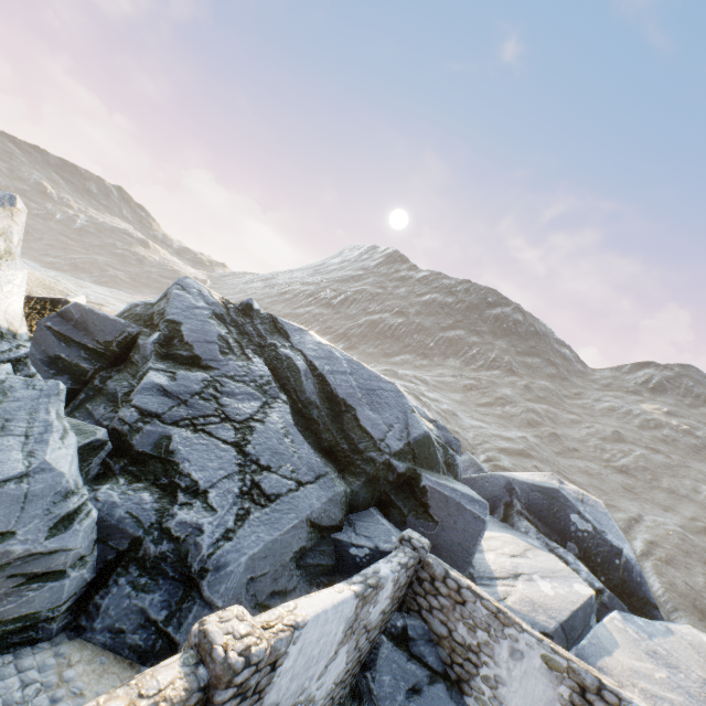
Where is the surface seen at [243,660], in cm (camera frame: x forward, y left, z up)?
(372, 116, -324)

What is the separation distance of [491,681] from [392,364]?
2583 inches

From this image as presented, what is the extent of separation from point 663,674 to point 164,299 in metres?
19.2

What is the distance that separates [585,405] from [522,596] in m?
71.5

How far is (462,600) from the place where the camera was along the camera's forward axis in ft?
26.5

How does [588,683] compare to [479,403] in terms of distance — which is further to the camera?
[479,403]

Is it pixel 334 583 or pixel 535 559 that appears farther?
pixel 535 559

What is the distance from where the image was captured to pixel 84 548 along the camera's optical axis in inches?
243

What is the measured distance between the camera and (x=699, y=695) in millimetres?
8938

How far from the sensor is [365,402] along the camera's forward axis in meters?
13.1

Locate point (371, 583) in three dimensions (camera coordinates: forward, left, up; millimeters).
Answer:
(6672, -344, -4347)

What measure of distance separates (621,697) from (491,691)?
7.79 ft

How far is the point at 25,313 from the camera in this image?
40.1 feet

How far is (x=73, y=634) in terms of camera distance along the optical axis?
6.43 meters

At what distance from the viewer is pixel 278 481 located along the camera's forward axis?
28.5 feet

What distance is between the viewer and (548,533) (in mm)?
15086

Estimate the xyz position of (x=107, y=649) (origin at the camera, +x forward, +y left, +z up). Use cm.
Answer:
(643, 447, -540)

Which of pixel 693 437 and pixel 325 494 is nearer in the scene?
pixel 325 494

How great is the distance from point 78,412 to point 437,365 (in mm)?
67986

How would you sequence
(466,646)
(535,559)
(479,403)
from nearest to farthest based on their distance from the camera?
(466,646)
(535,559)
(479,403)

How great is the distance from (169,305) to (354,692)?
12.5 metres

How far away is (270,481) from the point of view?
28.3ft

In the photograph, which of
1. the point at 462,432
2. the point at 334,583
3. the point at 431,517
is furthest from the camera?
the point at 462,432
